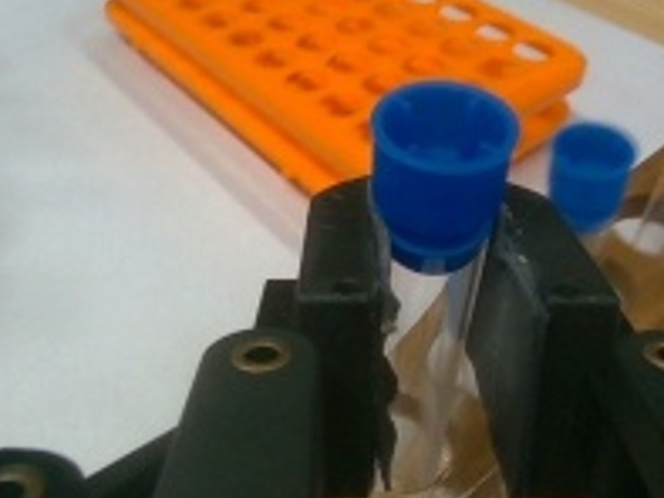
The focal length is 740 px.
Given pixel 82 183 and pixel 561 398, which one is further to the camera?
pixel 82 183

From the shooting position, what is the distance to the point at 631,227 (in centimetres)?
18.8

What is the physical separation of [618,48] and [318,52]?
18.8cm

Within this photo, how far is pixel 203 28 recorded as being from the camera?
0.331m

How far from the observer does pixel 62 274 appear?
0.292m

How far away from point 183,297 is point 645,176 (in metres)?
0.170

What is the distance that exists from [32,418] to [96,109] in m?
0.178

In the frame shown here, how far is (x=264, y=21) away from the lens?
13.13 inches

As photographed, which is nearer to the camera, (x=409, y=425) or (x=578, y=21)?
(x=409, y=425)

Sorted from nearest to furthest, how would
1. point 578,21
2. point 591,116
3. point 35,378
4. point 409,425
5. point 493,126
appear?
point 493,126 < point 409,425 < point 35,378 < point 591,116 < point 578,21

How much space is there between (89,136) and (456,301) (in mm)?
308

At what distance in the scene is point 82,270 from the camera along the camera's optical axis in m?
0.292

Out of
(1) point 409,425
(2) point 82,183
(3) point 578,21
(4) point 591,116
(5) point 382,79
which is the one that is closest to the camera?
(1) point 409,425

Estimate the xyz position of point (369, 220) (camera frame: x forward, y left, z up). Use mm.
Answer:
(81, -4, 3)

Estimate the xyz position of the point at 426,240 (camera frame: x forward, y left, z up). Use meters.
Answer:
(0.072, -0.009, 0.001)

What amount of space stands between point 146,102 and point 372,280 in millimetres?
324

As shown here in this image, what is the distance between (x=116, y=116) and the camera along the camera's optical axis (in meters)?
0.365

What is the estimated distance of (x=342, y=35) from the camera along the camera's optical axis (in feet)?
1.058

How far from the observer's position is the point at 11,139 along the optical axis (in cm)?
35.4

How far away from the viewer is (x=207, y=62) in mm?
325

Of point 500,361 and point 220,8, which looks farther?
point 220,8

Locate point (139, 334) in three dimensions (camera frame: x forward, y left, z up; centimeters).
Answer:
(27.0, 6.9, -3.1)
